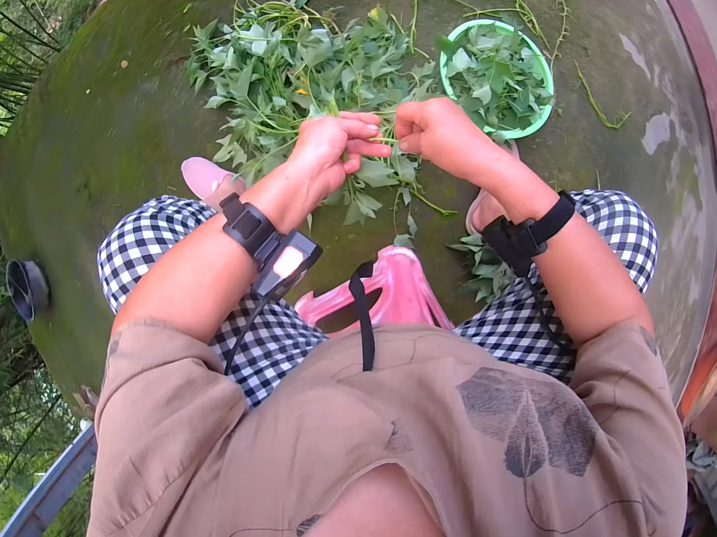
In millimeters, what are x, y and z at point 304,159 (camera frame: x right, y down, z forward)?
(-53, -109, 298)

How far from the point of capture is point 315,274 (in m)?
0.80

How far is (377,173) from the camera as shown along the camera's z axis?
39.2 centimetres

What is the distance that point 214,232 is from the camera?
0.872ft

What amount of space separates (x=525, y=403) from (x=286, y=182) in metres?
0.29

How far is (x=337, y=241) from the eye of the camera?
30.40 inches

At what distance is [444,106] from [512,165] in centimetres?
8.7

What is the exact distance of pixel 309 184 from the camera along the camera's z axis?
0.996ft

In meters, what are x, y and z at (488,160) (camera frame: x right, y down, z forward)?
(0.123, -0.099, 0.264)

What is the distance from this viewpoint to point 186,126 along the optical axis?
2.238 ft

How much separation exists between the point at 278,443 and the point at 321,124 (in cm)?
30.6

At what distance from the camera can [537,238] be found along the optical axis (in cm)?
26.6

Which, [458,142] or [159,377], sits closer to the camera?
[159,377]

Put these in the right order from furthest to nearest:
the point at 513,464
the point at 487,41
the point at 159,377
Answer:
the point at 487,41 > the point at 159,377 > the point at 513,464

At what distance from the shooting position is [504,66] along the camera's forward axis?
529mm

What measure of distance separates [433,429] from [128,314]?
26.9 cm

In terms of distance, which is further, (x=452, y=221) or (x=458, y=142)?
(x=452, y=221)

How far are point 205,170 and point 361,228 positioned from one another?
0.41 meters

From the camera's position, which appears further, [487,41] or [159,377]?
[487,41]

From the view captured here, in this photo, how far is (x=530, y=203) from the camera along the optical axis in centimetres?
25.7

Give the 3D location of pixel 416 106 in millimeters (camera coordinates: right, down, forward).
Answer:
(63, -165, 289)

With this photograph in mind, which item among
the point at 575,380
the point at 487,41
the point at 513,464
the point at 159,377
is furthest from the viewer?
the point at 487,41

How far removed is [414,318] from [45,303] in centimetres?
165.8
